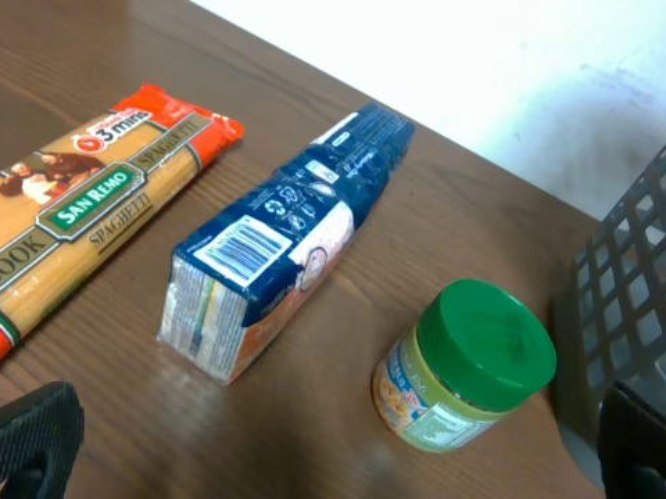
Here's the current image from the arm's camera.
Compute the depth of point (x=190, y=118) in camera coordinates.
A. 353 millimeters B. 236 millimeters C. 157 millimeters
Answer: A
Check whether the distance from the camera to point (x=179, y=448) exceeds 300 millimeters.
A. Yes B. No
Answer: B
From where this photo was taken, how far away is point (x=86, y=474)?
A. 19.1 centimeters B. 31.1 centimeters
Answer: A
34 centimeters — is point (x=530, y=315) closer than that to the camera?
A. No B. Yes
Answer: B
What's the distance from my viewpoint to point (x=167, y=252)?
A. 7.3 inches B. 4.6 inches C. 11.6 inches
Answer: C
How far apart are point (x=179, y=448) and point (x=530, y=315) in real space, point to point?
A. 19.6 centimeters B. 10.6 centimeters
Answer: A
